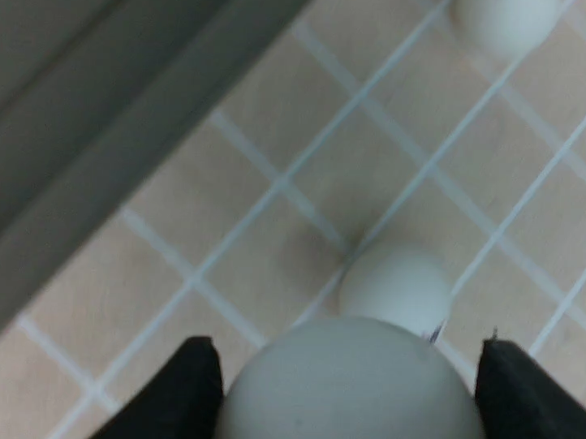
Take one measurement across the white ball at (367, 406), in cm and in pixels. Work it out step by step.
Actual span ≈ 3.5 cm
Endpoints: (222, 406), (476, 406)
Span in the image = 476 − 222 = 254 px
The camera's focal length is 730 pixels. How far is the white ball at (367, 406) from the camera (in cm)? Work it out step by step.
Depth = focal length × actual span / span in the image = 730 × 3.5 / 254 = 10.1 cm
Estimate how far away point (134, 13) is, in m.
0.276
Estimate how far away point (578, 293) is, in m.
0.303
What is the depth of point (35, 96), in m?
0.262
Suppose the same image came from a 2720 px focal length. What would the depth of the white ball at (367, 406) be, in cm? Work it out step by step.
Depth = focal length × actual span / span in the image = 2720 × 3.5 / 254 = 37.5 cm
